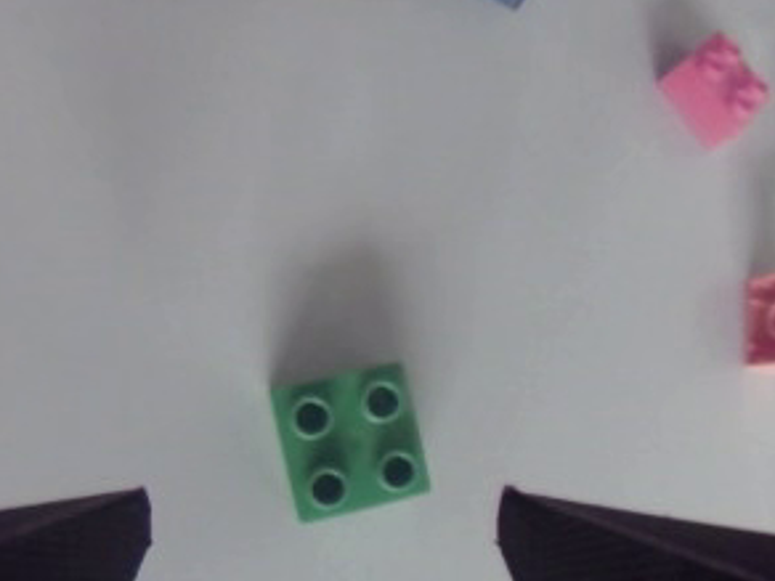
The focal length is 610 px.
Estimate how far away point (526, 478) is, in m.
0.159
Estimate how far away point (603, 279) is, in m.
0.167
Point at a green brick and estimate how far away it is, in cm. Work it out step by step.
Location: (354, 441)
Endpoints: (336, 375), (365, 507)
Apparent size = √((365 − 336)² + (507 − 375)²) = 135 px
Actual size ≈ 3.1 cm
Distance = focal length × actual size / apparent size = 610 × 3.1 / 135 = 14.0 cm
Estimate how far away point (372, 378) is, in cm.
13.7
